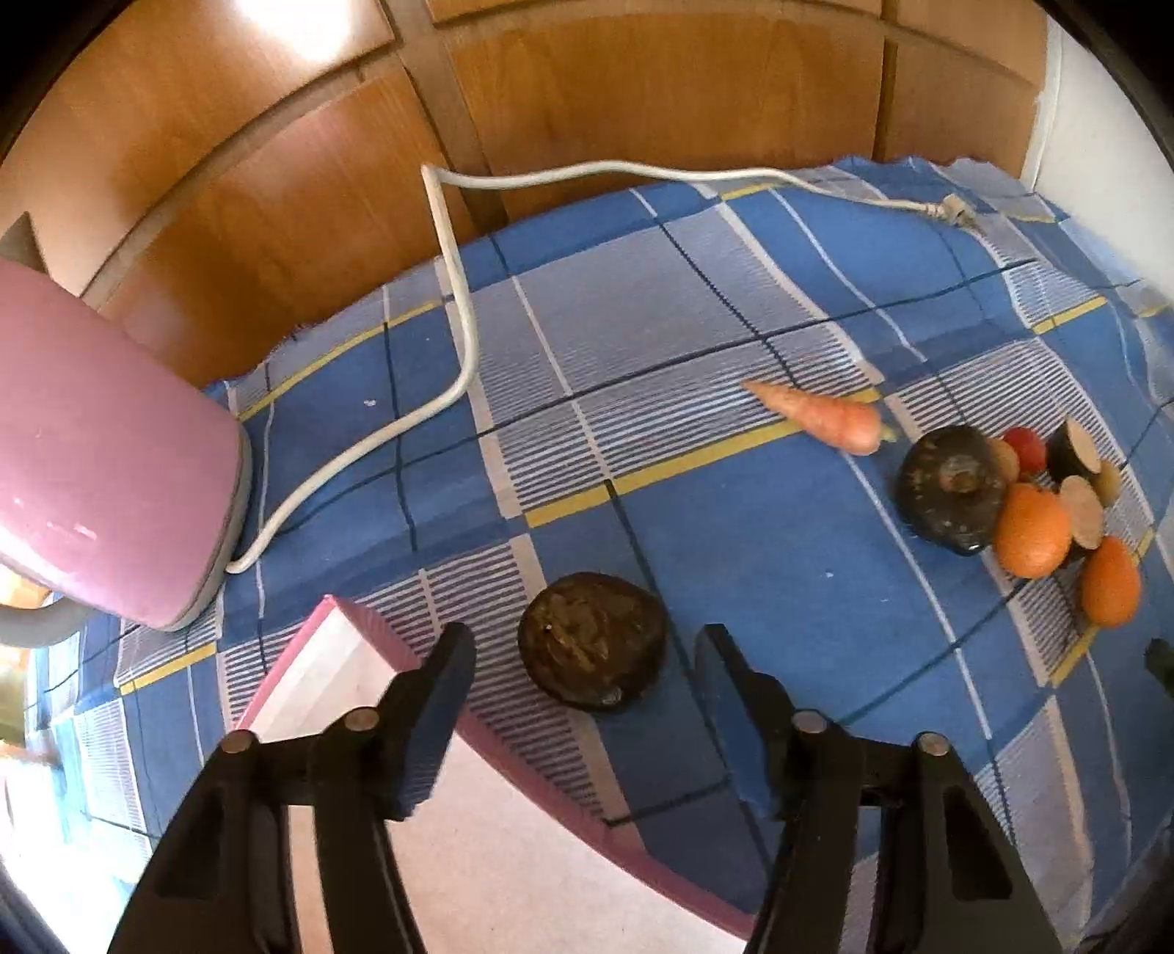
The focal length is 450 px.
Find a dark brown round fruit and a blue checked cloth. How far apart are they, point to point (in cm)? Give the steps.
Dark brown round fruit: pixel (593, 641), depth ~ 12.3 cm
Blue checked cloth: pixel (660, 352), depth ~ 18.8 cm
Offset in the image plane ~ 11.1 cm
Depth offset = 18.8 - 12.3 = 6.5 cm
Total distance = sqrt(offset in the image plane**2 + depth offset**2) = sqrt(11.1**2 + 6.5**2) = 12.9 cm
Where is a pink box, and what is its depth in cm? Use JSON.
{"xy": [366, 621], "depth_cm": 13.5}
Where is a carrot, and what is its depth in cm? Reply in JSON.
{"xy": [821, 418], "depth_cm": 15.3}
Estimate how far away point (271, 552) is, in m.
0.179
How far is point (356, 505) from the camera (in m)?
0.179
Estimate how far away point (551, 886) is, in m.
0.104
